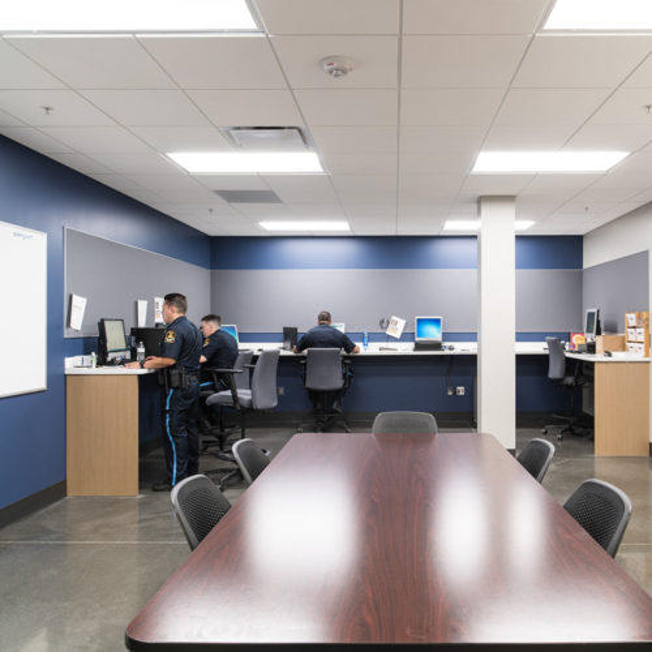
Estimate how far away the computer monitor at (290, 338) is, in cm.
757.4
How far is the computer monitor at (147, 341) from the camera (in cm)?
532.8
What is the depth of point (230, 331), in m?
7.938
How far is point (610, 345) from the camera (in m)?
6.391
